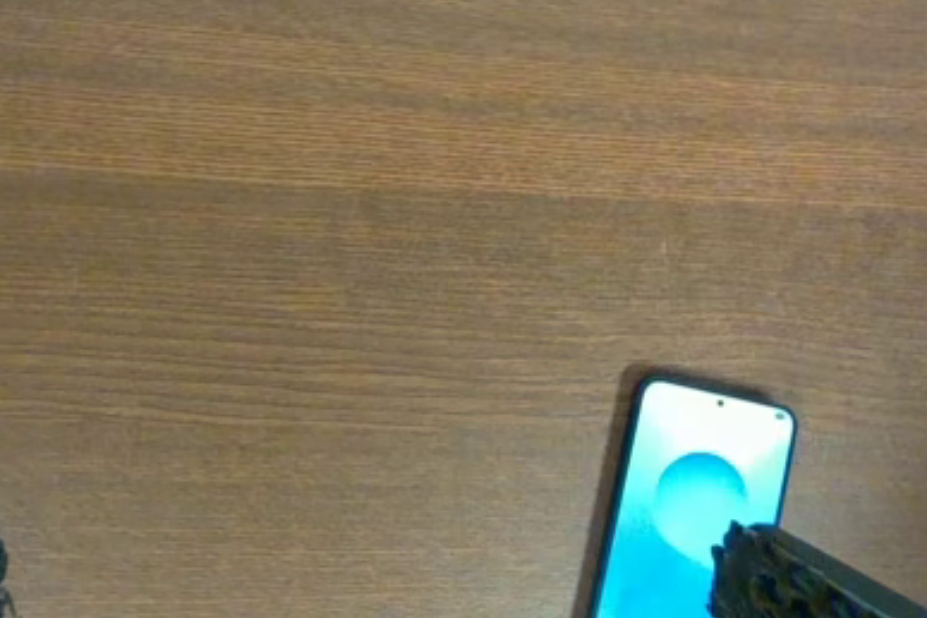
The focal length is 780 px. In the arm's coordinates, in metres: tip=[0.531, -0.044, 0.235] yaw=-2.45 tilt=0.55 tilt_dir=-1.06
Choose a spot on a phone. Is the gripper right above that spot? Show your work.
Phone: pixel (710, 437)
Going straight down, the gripper lands at: (305, 410)
Offset right in the picture: about 0.180 m
Offset up in the picture: about -0.010 m
Picture right, in the arm's axes = (cos(yaw), sin(yaw)) = (cos(-2.45), sin(-2.45)) = (-0.770, -0.638)
Picture up, in the arm's axes = (-sin(yaw), cos(yaw)) = (0.638, -0.770)
Move = offset right * picture right + offset up * picture up = 0.180 * (-0.770, -0.638) + (-0.010) * (0.638, -0.770) = (-0.145, -0.107) m
Goal = tip + move = (0.531, -0.044) + (-0.145, -0.107) = (0.386, -0.151) m
Length of the move = sqrt((-0.145)^2 + (-0.107)^2) = 0.180 m
Lined up (within 0.02 m)? 0.180 >= 0.02, so no
